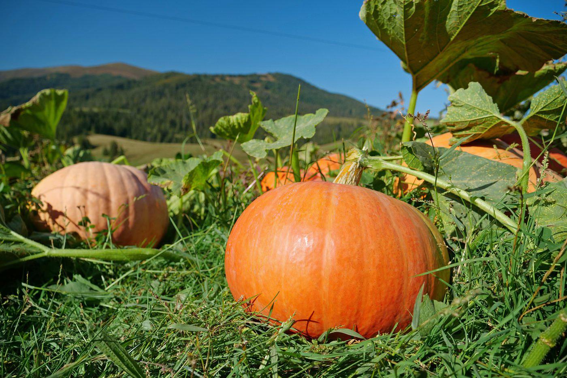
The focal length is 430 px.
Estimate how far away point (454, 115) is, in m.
0.81
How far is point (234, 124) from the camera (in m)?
0.97
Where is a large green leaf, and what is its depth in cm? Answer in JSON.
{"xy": [464, 179], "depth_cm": 72.7}
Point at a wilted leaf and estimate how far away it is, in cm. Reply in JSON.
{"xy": [285, 132], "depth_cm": 91.1}
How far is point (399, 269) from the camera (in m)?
0.58
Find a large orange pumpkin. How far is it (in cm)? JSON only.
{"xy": [333, 258], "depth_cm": 57.9}
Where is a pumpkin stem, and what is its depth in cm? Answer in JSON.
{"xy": [351, 168], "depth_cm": 73.2}
